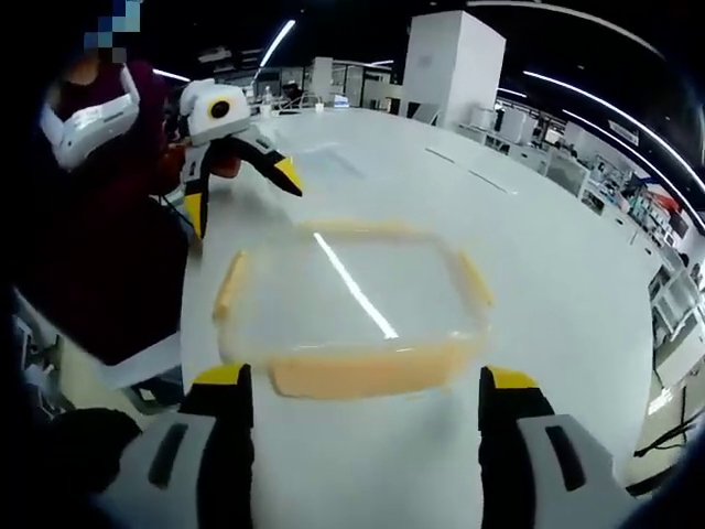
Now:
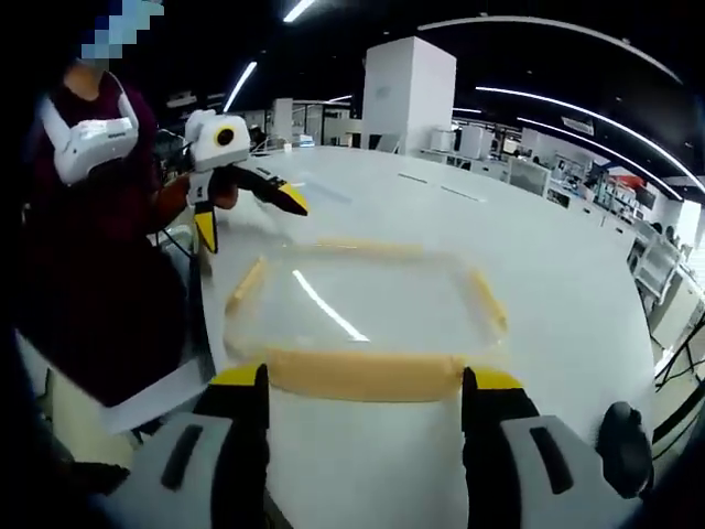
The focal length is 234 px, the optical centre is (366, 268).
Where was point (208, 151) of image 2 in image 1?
[203, 124]
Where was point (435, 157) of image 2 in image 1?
[474, 134]
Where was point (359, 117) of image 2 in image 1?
[400, 83]
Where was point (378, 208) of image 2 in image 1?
[391, 190]
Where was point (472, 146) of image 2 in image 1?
[513, 129]
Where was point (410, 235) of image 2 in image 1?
[416, 229]
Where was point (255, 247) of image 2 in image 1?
[246, 227]
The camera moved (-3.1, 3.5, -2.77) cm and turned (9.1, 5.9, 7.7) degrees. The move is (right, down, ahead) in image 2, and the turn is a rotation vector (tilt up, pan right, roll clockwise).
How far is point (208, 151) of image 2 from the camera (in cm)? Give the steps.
Same point in image 1: (203, 124)
Lens distortion: too large to triangulate
Depth ≈ 22.1 cm
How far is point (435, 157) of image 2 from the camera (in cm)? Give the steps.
Same point in image 1: (474, 134)
Lens distortion: too large to triangulate
Depth ≈ 293.0 cm
